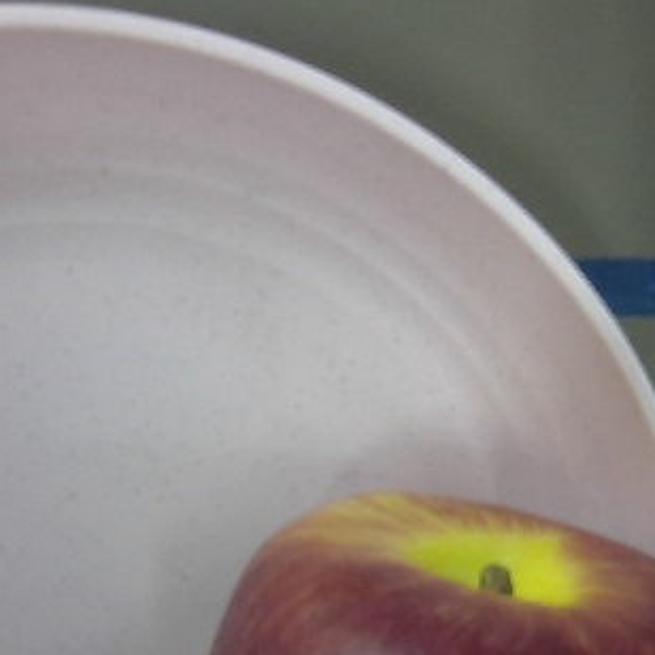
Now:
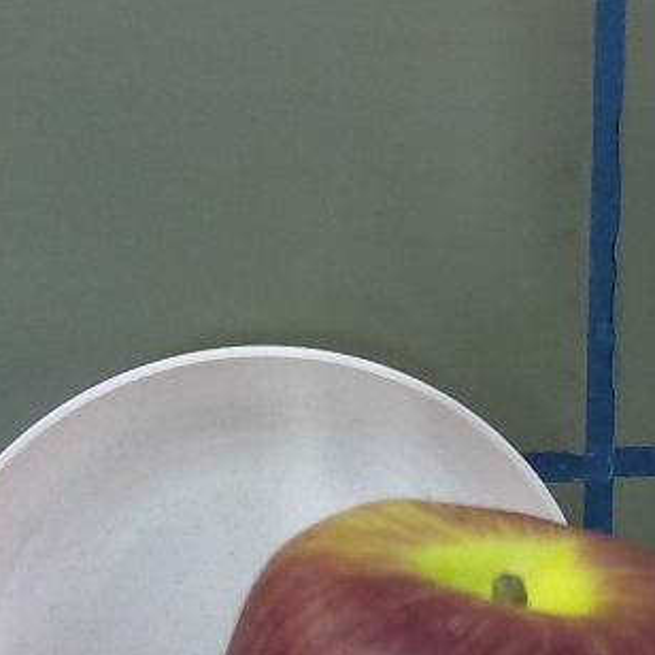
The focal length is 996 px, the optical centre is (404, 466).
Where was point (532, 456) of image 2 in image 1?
[605, 268]
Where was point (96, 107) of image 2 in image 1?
out of view
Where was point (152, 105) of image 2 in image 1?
out of view
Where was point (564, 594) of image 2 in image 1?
moved
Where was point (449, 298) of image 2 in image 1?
out of view
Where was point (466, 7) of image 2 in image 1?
out of view
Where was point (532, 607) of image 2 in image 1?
moved
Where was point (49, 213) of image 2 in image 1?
out of view
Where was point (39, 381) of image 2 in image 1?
out of view
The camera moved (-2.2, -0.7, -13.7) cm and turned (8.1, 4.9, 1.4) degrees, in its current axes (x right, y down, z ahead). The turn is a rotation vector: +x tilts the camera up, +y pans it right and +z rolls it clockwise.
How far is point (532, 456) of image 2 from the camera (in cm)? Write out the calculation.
In image 1: (605, 268)
Lens distortion: small
With the camera's turn undone = (605, 268) rotated by (-8.1, -4.9, -1.4) degrees = (512, 409)
Parallax in y = 409 - 456 = -47 px
Pixels from centre = 409 - 466 = -57 px
Depth = (focal length * move down - pixels from centre * move ahead) / parallax = (996 * (-0.7) - (-57) * (-13.7)) / (-47) = (-697.2 - 780.9) / (-47) = -1478.1 / (-47) = 31.4 cm
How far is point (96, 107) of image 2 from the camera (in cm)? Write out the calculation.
In image 1: out of view, so can't triangulate
Depth ≈ 28.2 cm
